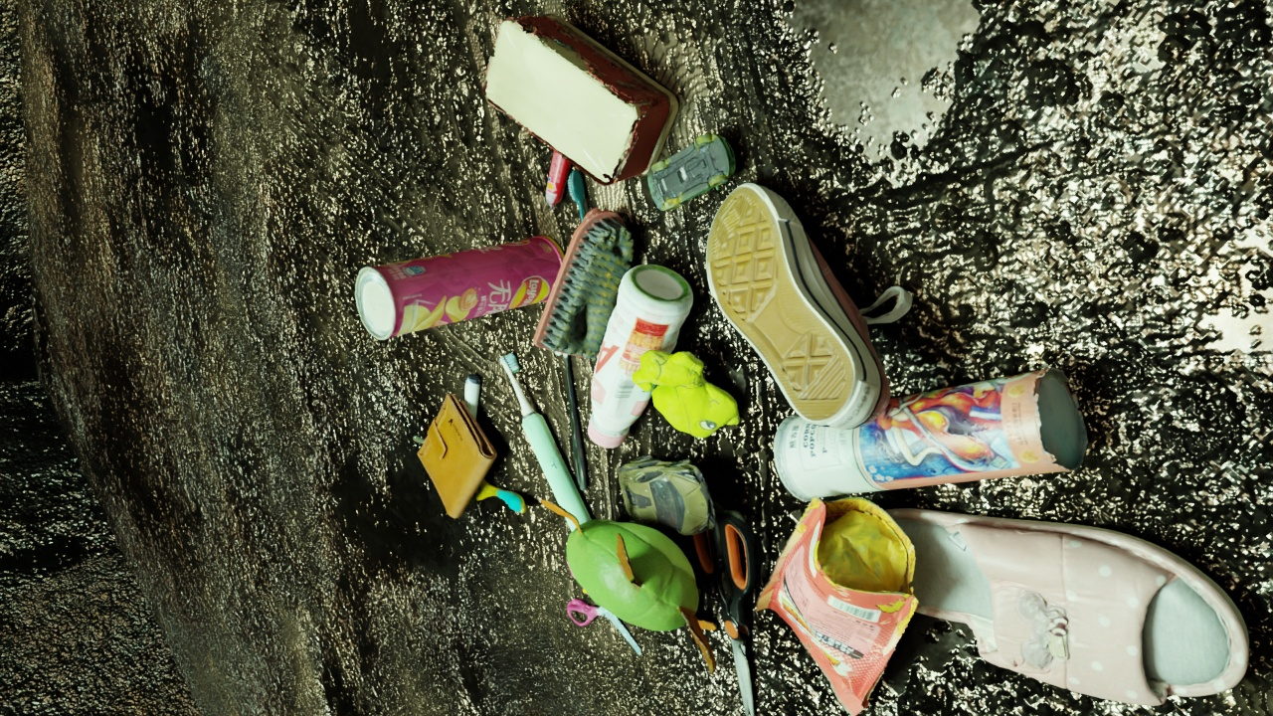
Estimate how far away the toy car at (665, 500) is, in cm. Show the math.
Edges: (622, 496), (711, 497)
Real size parallel to the image plane ≈ 8.6 cm
Size in pixels = √((711 - 622)² + (497 - 496)²) = 89 px
Focal length ≈ 910 px
Distance = focal length × real size / size in pixels = 910 × 8.6 / 89 = 87.9 cm
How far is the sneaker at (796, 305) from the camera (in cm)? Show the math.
Edges: (705, 247), (887, 385)
Real size parallel to the image plane ≈ 17.6 cm
Size in pixels = √((887 - 705)² + (385 - 247)²) = 228 px
Distance = focal length × real size / size in pixels = 910 × 17.6 / 228 = 70.2 cm
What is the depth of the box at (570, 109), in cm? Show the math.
Edges: (495, 41), (659, 154)
Real size parallel to the image plane ≈ 17.8 cm
Size in pixels = √((659 - 495)² + (154 - 41)²) = 199 px
Distance = focal length × real size / size in pixels = 910 × 17.8 / 199 = 81.4 cm
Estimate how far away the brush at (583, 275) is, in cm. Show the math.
Edges: (614, 212), (561, 354)
Real size parallel to the image plane ≈ 14.6 cm
Size in pixels = √((614 - 561)² + (354 - 212)²) = 152 px
Distance = focal length × real size / size in pixels = 910 × 14.6 / 152 = 87.4 cm
